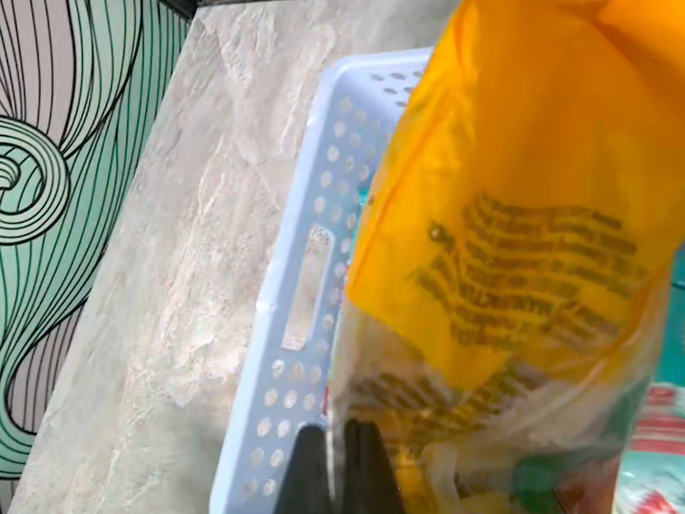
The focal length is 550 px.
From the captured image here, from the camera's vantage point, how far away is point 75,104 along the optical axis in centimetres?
57.2

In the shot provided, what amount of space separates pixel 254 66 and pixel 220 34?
8.3 cm

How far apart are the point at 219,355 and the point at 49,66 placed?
13.94 inches

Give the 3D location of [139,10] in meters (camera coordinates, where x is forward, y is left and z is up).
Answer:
(0.597, 0.233, 0.263)

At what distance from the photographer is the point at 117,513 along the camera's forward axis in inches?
17.04

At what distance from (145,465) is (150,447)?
0.51 inches

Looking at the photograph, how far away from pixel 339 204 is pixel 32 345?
439 mm

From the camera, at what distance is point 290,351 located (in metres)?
0.32

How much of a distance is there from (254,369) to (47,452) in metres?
0.32

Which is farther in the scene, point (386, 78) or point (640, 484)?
point (386, 78)

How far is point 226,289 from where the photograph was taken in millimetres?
441

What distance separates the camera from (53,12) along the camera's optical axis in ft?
1.76

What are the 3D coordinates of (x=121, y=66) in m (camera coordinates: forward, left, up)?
(0.598, 0.252, 0.204)

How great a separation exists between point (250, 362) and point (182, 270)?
0.20 meters

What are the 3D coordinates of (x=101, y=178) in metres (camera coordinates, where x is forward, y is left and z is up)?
(0.610, 0.276, 0.085)

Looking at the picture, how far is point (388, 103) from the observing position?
1.145 feet

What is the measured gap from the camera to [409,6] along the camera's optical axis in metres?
0.43

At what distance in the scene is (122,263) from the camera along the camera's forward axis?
0.53 meters

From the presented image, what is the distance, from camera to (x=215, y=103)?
52.5 cm
